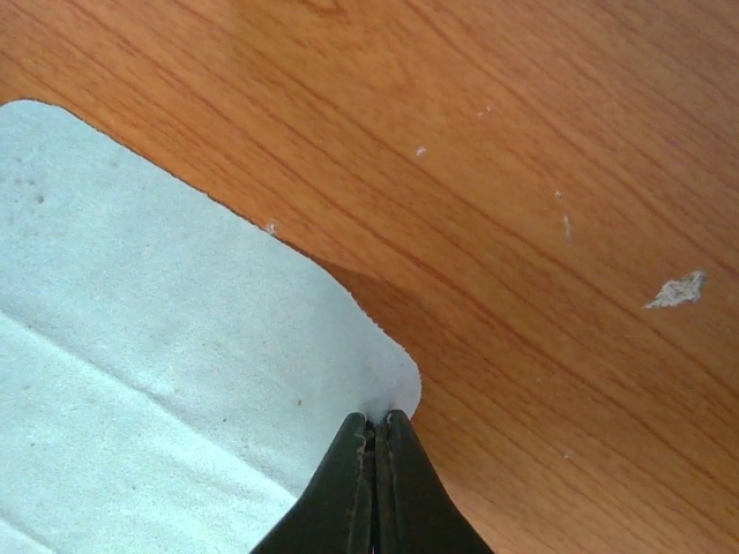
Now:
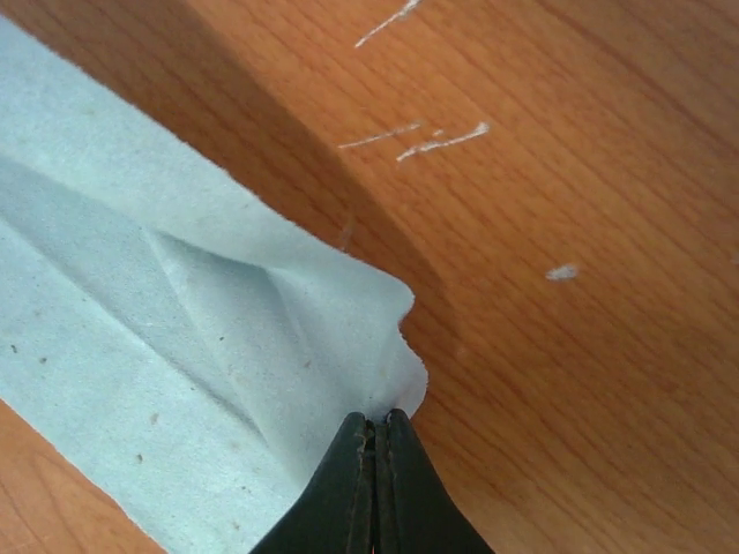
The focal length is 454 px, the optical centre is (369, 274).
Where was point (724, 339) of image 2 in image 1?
[563, 522]
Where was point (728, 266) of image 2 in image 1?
[560, 460]
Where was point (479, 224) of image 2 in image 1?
hidden
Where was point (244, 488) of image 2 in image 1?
out of view
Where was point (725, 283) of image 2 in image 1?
[560, 474]
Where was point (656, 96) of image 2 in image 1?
[486, 317]
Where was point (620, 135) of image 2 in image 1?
[459, 352]
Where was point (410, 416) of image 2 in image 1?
on the gripper
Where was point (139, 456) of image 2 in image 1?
out of view
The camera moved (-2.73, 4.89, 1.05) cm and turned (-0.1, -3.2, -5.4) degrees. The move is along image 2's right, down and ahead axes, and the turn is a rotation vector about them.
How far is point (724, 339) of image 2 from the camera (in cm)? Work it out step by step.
In image 1: (563, 522)
Lens distortion: small
With the camera's turn undone = (563, 522) rotated by (0.1, 3.2, 5.4) degrees = (568, 546)
Shift in y = 546 − 339 = 207 px
Pixels from centre = 546 − 274 = 272 px
Depth = (focal length × move down − pixels from centre × move ahead) / shift = (454 × 4.89 − 272 × 1.05) / 207 = (2220.06 − 285.6) / 207 = 1934.46 / 207 = 9.3 cm
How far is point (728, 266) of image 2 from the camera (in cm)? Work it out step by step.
In image 1: (560, 460)
Lens distortion: small
With the camera's turn undone = (560, 460) rotated by (0.1, 3.2, 5.4) degrees = (571, 482)
Shift in y = 482 − 266 = 216 px
Pixels from centre = 482 − 274 = 208 px
Depth = (focal length × move down − pixels from centre × move ahead) / shift = (454 × 4.89 − 208 × 1.05) / 216 = (2220.06 − 218.4) / 216 = 2001.66 / 216 = 9.3 cm
